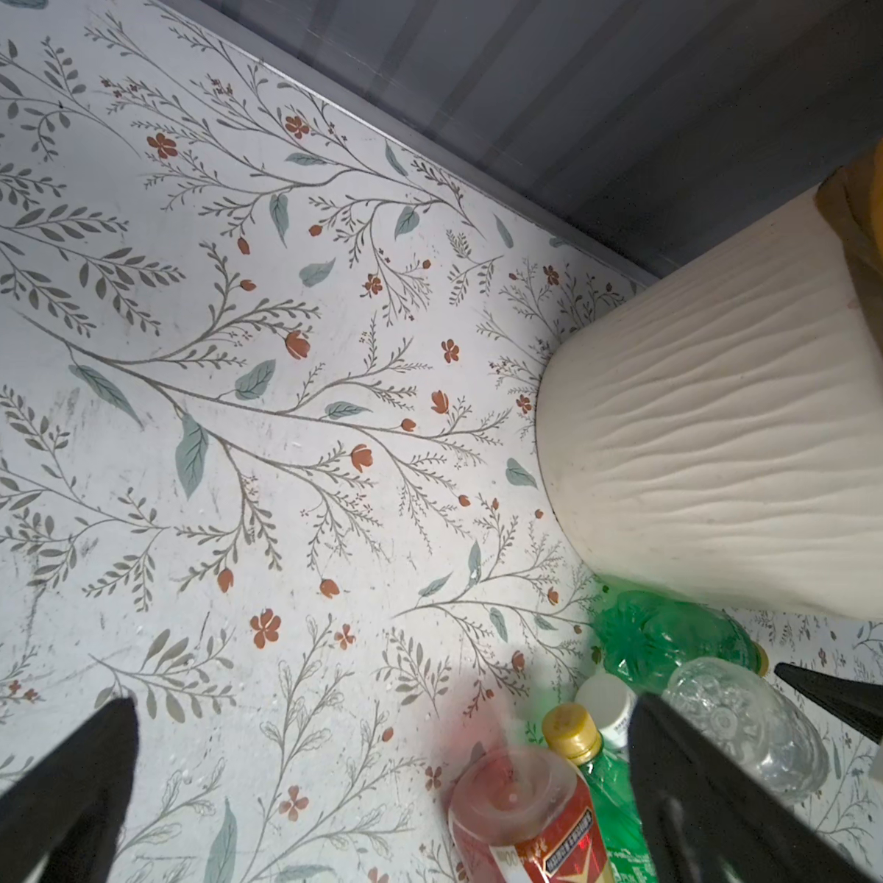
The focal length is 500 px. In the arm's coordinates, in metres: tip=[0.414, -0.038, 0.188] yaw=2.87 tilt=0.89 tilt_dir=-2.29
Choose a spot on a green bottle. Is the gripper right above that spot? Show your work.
Green bottle: at (656, 633)
Where the gripper would land: (205, 659)
Error right in the image ~ 0.281 m
Error up in the image ~ 0.005 m
Image right, in the arm's axes = (cos(yaw), sin(yaw)) = (cos(2.87), sin(2.87)) = (-0.963, 0.268)
Image up, in the arm's axes = (-sin(yaw), cos(yaw)) = (-0.268, -0.963)
Move = error right * image right + error up * image up = 0.281 * (-0.963, 0.268) + 0.005 * (-0.268, -0.963) = (-0.272, 0.070) m
Target = tip + move = (0.414, -0.038) + (-0.272, 0.070) = (0.142, 0.032) m
Distance to move = sqrt((-0.272)**2 + 0.070**2) = 0.281 m
Lined up (within 0.02 m)? 0.281 >= 0.02, so no
